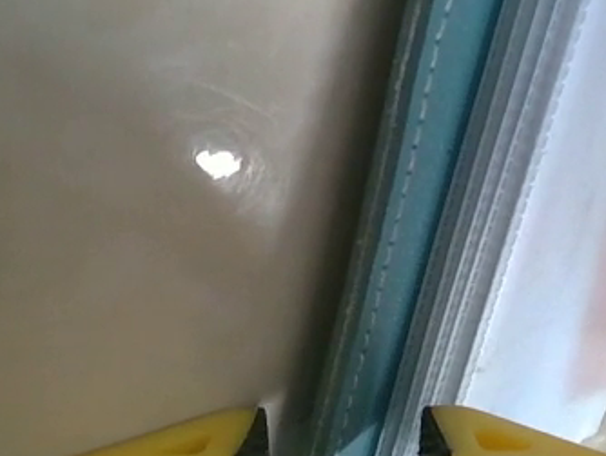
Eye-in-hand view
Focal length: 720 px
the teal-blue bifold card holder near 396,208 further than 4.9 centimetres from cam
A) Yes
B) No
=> A
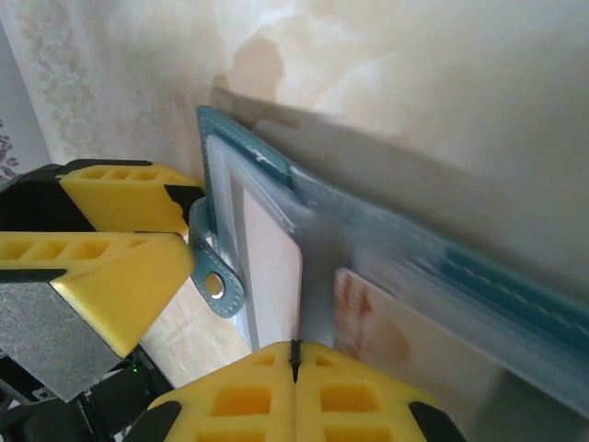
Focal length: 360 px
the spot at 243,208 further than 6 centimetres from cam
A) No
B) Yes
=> B
